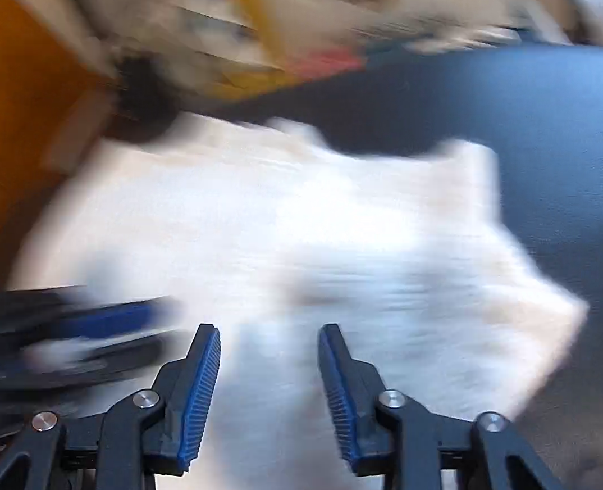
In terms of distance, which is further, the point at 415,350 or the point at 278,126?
the point at 278,126

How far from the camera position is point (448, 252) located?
0.162m

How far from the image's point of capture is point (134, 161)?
0.342 m

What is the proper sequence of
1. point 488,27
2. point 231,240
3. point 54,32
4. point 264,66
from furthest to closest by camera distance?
point 54,32 > point 264,66 > point 488,27 > point 231,240

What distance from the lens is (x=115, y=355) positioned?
161 millimetres

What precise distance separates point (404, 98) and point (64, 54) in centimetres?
163.2

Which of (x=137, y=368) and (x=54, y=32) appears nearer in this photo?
(x=137, y=368)

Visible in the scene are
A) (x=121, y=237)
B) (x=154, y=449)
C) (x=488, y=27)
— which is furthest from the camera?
(x=488, y=27)

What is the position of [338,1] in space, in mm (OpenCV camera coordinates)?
(79, -440, 516)

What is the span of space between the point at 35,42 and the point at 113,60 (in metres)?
0.755

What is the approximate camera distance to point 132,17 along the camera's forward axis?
2.266 feet

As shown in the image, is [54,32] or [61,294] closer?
[61,294]

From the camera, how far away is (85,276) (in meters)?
0.268

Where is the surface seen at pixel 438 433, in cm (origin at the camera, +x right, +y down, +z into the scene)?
(3.5, 4.6, 7.2)

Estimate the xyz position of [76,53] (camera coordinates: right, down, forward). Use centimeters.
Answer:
(-101.3, -88.7, 116.3)

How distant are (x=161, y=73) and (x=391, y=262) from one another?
0.842 m

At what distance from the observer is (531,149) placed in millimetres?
168

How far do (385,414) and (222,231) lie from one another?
17.8 cm

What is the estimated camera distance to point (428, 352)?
141mm

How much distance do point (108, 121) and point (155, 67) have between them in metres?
0.231

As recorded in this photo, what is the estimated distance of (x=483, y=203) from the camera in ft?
0.549

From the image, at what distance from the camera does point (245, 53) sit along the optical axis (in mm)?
702

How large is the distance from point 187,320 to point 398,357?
12.4 centimetres
